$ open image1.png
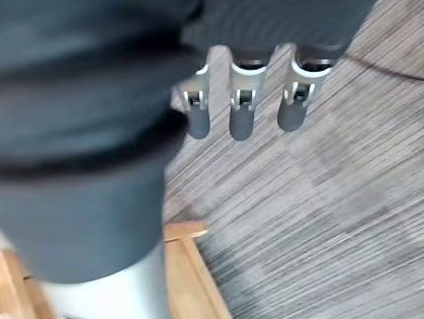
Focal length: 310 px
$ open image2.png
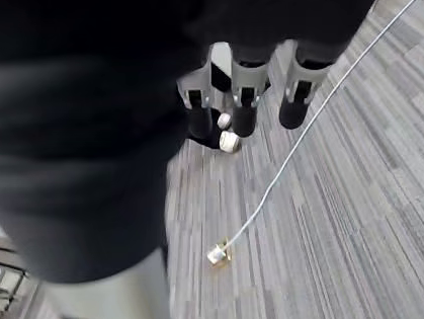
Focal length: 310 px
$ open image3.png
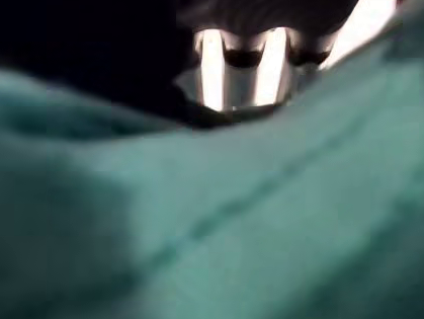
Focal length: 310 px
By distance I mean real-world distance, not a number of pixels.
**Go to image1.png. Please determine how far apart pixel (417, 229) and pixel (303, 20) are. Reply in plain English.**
Straight line: 57.0 centimeters.

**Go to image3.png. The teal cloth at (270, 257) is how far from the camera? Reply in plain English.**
I'd say 5.1 centimeters.

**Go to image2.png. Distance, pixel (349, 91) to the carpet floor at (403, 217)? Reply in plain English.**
49.0 centimeters or so.

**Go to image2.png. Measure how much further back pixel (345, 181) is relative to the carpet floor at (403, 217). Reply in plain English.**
The gap is 17.2 centimeters.

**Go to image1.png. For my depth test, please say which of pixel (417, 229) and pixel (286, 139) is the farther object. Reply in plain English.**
That's pixel (286, 139).

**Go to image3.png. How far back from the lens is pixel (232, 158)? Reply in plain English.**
6.3 centimeters or so.

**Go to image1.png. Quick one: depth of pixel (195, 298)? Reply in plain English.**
Approximately 51.9 centimeters.

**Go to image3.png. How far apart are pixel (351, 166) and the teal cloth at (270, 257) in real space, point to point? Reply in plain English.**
Roughly 2.3 centimeters in a straight line.

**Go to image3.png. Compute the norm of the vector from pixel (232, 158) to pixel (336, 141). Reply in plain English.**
My estimate is 2.1 centimeters.

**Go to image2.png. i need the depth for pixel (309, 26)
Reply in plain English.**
Roughly 6.1 centimeters.

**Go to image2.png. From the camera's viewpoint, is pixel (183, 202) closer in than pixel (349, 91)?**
no

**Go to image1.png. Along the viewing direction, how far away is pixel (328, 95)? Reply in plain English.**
The depth is 59.1 centimeters.

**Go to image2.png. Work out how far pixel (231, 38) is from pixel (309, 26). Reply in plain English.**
Roughly 1.6 centimeters.

